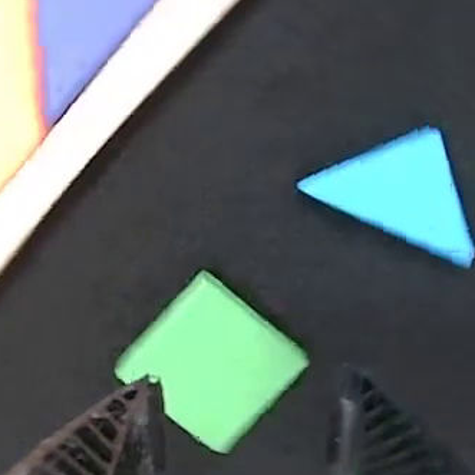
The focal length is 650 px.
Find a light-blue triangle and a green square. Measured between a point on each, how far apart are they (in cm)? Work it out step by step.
Light-blue triangle: pixel (402, 193), depth ≈ 15.6 cm
Green square: pixel (211, 356), depth ≈ 16.7 cm
Gap in the image plane ≈ 6.1 cm
Depth gap = 16.7 − 15.6 = 1.1 cm
Total distance = √(gap in the image plane² + depth gap²) = √(6.1² + 1.1²) = 6.2 cm
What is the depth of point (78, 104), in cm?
15.0
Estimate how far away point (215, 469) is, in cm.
18.8
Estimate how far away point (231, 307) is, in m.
0.16
